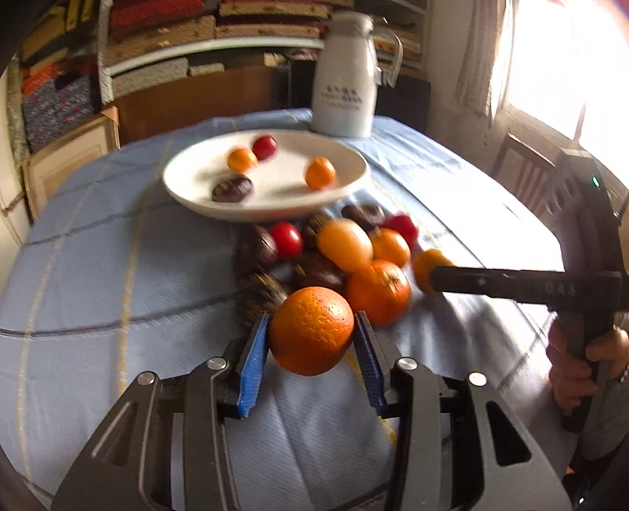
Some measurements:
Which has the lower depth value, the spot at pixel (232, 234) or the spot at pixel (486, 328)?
The spot at pixel (486, 328)
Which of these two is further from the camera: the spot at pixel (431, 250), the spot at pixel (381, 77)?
The spot at pixel (381, 77)
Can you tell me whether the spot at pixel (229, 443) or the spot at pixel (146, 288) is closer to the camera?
The spot at pixel (229, 443)
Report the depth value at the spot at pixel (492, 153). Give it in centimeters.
106.7 cm
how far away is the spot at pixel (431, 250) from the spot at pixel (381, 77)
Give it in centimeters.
47.6 cm
